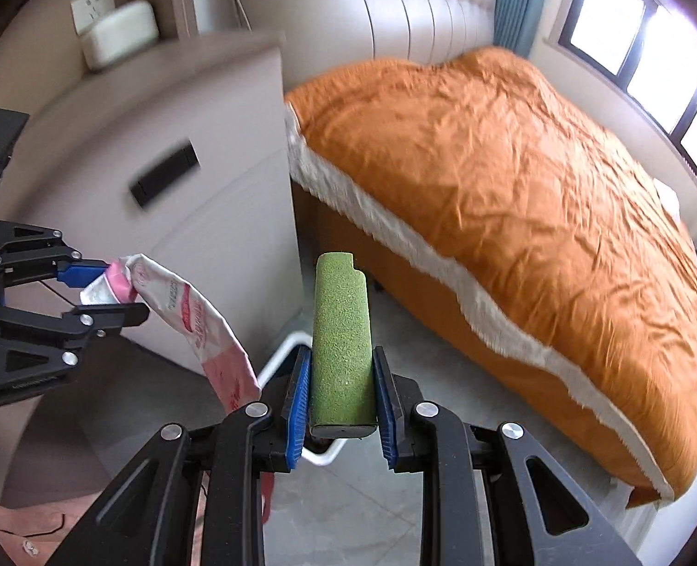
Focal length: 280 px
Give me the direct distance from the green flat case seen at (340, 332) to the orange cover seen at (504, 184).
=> around 56.9 cm
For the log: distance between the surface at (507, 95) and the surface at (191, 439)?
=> around 127.1 cm
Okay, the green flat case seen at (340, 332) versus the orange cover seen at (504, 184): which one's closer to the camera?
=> the green flat case
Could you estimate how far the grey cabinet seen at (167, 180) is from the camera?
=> around 22.5 cm
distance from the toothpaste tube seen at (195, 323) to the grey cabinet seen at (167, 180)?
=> around 18.4 cm
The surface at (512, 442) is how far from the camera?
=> around 5.7 cm
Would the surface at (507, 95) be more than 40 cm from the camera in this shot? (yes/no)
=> yes
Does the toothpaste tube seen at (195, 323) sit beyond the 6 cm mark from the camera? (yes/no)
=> yes
